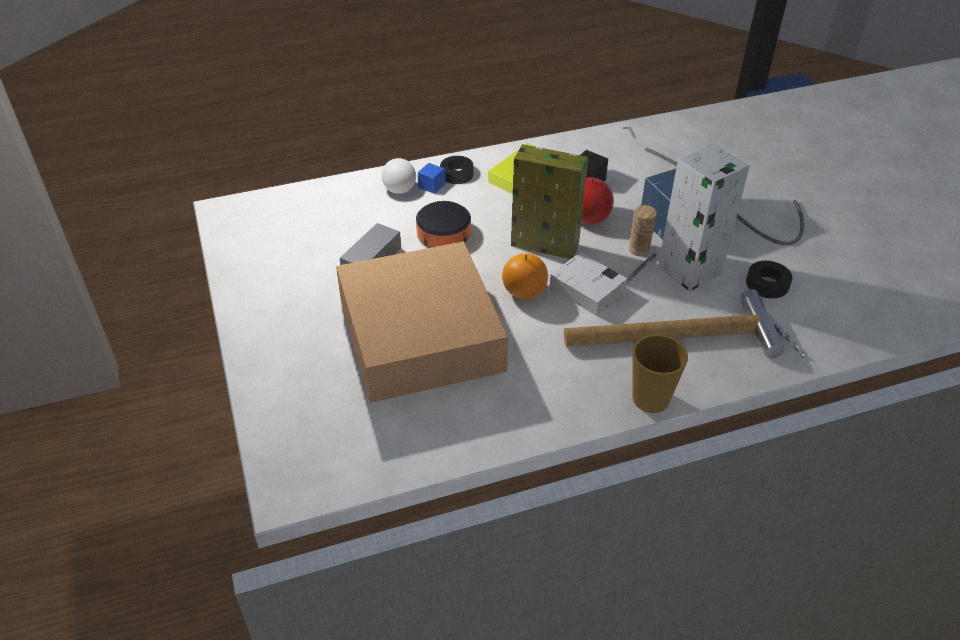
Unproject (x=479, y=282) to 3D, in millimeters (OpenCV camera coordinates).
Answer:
(-1, -51, 1226)

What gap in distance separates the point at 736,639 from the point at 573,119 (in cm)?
226.2

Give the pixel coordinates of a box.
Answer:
[588, 283]

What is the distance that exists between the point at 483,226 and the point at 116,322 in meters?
1.422

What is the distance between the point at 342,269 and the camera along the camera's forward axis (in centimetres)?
124.4

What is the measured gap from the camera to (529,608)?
36.97 inches

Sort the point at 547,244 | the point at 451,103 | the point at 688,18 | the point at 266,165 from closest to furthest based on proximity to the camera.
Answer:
the point at 547,244, the point at 266,165, the point at 451,103, the point at 688,18

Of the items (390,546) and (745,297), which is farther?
(745,297)

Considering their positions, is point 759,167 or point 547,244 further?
point 759,167

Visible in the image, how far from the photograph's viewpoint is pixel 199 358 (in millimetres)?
2337

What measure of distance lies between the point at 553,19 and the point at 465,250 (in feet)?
8.857

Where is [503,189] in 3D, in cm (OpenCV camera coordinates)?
(3.9, -21.6, 148.7)

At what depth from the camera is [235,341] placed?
1.237 meters

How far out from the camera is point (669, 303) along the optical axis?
1294 millimetres

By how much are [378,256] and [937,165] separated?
0.973 m

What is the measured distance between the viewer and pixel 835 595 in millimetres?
1211

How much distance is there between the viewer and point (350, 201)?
1464 mm

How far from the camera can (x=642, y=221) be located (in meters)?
1.323
